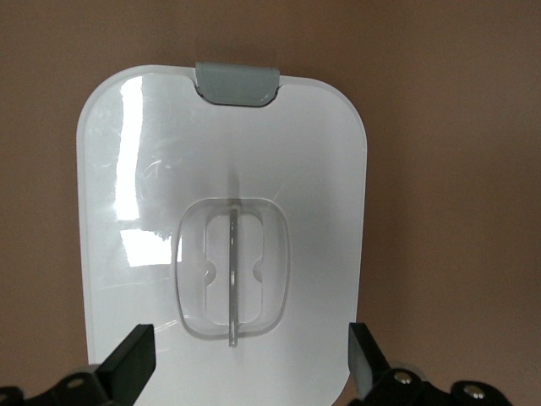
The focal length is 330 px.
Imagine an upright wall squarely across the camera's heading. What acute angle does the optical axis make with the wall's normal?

75°

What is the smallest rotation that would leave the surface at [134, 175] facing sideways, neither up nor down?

88°

